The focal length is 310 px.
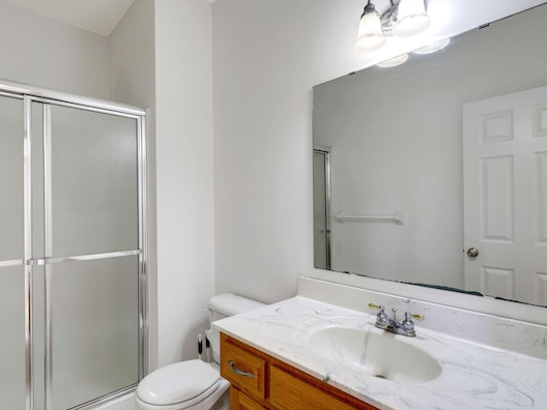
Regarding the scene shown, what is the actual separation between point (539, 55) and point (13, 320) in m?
2.68

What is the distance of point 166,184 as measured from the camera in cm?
191

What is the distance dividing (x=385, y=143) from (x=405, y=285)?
0.58 m

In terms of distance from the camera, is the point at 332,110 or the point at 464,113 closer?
the point at 464,113

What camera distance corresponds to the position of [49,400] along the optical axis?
1645 mm

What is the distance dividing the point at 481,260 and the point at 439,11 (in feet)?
2.90

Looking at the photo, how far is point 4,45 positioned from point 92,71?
55 cm

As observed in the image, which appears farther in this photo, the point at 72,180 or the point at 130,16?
the point at 130,16

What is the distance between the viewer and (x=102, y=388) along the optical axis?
1844 millimetres

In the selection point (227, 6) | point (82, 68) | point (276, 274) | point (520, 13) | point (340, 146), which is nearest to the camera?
point (520, 13)

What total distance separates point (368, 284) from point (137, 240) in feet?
4.70

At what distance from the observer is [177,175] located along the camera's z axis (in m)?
1.97

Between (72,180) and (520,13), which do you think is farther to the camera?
(72,180)

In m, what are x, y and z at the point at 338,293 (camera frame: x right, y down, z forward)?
(0.29, 0.40, 1.38)

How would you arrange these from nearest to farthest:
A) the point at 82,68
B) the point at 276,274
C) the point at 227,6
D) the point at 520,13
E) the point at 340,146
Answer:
1. the point at 520,13
2. the point at 340,146
3. the point at 276,274
4. the point at 227,6
5. the point at 82,68

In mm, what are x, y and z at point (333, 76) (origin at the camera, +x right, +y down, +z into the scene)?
(274, -599, 1442)

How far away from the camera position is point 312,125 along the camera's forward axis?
1531 mm

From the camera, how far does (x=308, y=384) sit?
862 mm

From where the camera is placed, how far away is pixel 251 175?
6.11 feet

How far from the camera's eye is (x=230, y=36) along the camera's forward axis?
6.61 ft

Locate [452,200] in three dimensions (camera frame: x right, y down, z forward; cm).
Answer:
(63, -2, 111)

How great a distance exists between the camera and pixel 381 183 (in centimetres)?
130

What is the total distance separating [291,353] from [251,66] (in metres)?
1.61
